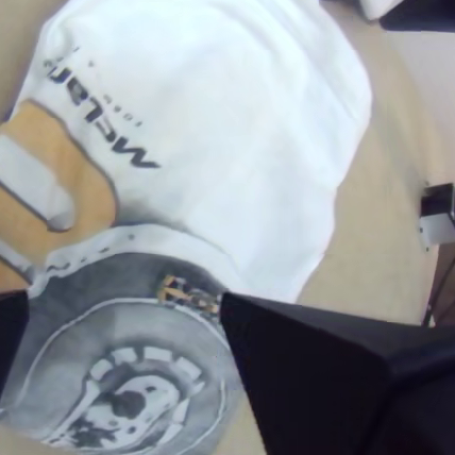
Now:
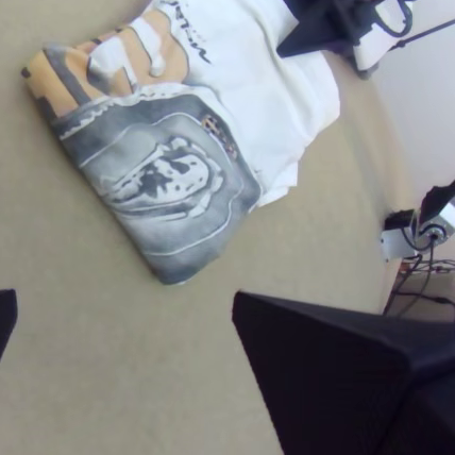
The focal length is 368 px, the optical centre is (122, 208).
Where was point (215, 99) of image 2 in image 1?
[177, 234]
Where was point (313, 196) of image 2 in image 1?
[342, 237]
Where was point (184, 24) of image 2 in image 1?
[92, 112]
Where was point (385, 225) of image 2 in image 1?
[422, 209]
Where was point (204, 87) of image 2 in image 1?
[153, 225]
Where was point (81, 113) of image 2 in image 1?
out of view
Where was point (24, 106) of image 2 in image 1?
out of view
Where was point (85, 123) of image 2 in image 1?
out of view
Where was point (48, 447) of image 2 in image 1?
out of view
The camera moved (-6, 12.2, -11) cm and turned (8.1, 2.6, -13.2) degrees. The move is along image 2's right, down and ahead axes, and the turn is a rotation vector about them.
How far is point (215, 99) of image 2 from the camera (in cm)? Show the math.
Match in image 1: (177, 234)
Lens distortion: too large to triangulate
Depth by eye: about 26.9 cm
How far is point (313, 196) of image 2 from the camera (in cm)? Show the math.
Match in image 1: (342, 237)
Lens distortion: too large to triangulate
Depth by eye: about 40.1 cm
